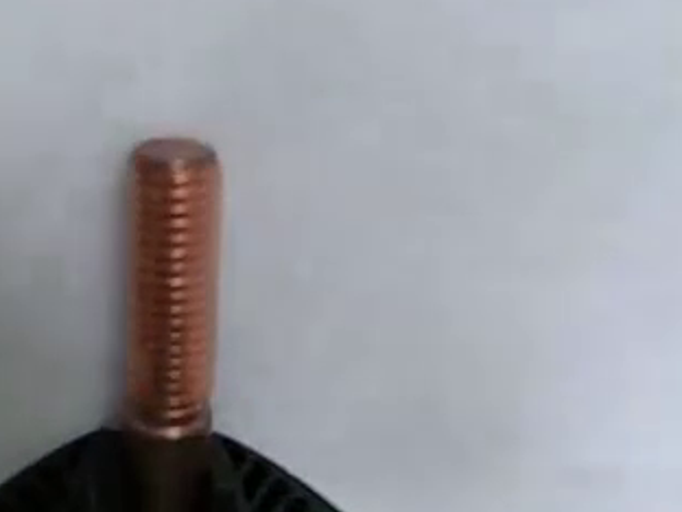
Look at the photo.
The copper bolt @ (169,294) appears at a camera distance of 10.9 centimeters.
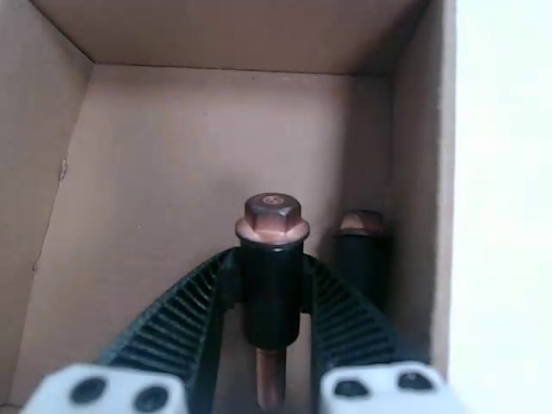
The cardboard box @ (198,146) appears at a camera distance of 16.9 centimeters.
